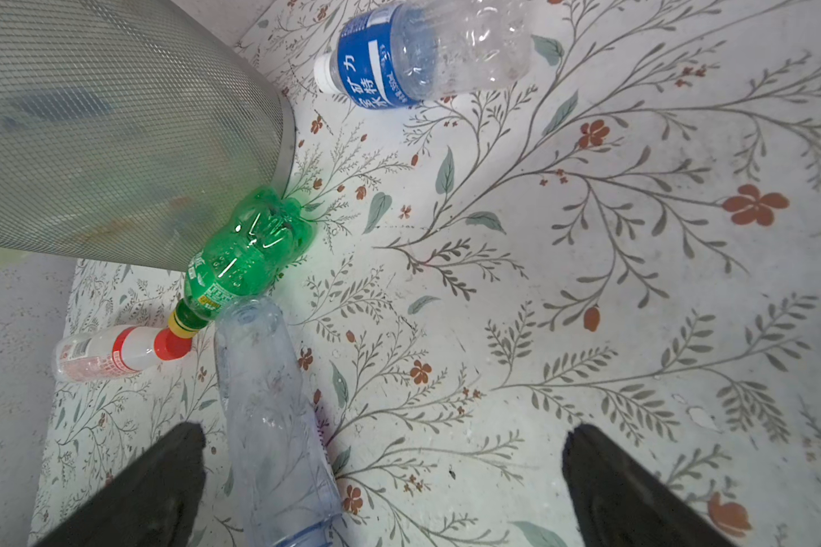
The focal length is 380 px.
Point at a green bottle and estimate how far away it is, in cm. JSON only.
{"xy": [269, 235], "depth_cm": 30.0}
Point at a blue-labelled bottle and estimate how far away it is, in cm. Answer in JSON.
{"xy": [415, 47], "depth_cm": 24.0}
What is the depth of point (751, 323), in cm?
15.5
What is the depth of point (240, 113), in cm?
33.1
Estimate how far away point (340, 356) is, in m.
0.279
